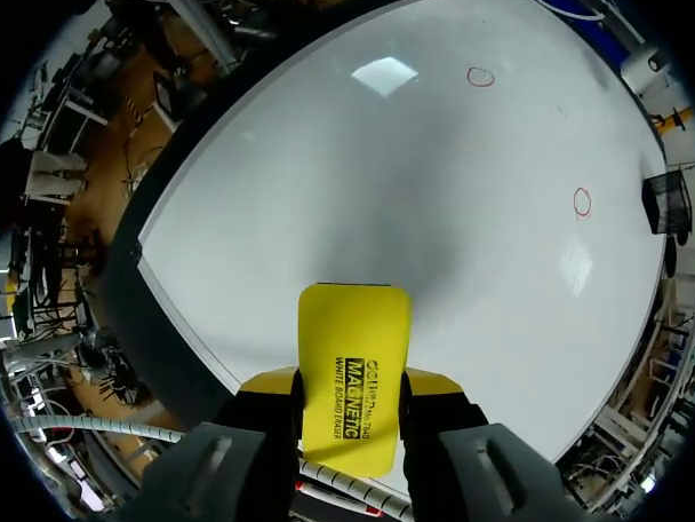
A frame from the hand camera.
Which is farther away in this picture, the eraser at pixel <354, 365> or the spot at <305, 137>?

the spot at <305, 137>

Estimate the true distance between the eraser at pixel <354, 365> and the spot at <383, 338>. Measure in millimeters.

16 millimeters

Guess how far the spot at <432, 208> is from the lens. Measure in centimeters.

16.5 centimeters

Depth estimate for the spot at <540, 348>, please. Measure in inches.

6.0 inches

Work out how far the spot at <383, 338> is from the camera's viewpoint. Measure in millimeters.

91 millimeters

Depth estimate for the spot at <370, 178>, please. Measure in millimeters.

169 millimeters

